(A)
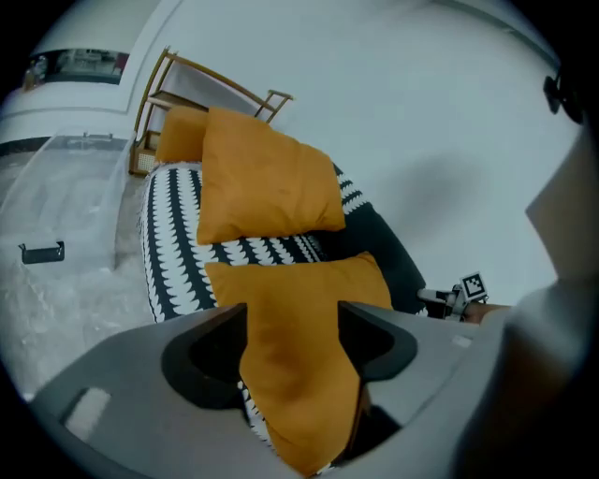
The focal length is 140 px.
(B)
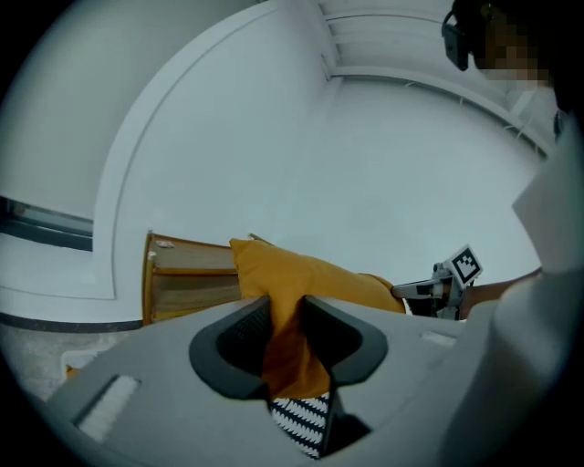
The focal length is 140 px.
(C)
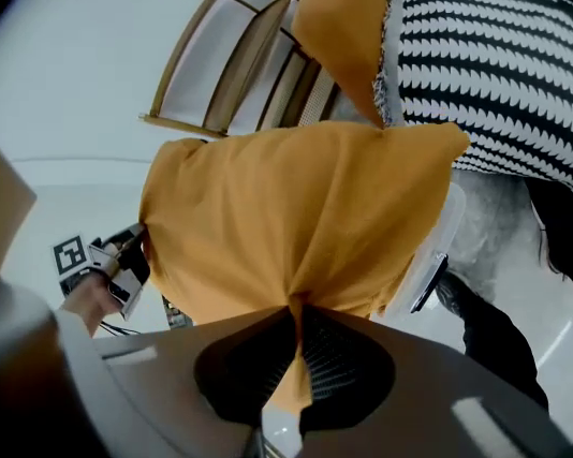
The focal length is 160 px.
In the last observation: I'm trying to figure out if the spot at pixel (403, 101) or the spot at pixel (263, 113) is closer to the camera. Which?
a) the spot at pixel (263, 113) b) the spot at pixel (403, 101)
b) the spot at pixel (403, 101)
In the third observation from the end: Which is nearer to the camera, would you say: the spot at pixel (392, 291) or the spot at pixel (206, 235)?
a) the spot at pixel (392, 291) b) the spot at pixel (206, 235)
b) the spot at pixel (206, 235)
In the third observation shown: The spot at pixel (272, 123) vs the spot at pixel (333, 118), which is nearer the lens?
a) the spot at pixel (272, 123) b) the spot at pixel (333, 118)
b) the spot at pixel (333, 118)
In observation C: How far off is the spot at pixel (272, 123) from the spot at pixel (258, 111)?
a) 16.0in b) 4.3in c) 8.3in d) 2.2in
b) 4.3in
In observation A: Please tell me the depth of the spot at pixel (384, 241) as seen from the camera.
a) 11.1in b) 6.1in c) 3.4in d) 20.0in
d) 20.0in
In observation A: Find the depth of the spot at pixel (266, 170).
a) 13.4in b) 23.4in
a) 13.4in
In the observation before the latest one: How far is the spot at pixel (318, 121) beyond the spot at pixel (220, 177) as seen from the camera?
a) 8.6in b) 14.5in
b) 14.5in
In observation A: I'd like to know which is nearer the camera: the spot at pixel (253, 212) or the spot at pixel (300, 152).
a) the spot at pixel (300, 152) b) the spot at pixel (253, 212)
b) the spot at pixel (253, 212)
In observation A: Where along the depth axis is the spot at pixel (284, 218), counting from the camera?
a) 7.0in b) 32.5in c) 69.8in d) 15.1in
d) 15.1in
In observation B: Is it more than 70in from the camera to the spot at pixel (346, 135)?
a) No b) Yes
a) No
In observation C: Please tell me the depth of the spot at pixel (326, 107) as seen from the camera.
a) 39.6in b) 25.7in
b) 25.7in
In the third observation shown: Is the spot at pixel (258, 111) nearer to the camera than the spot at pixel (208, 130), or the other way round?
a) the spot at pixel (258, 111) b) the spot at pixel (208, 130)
b) the spot at pixel (208, 130)
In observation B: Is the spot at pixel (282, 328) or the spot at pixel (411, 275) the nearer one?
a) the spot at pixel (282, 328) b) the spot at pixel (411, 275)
a) the spot at pixel (282, 328)
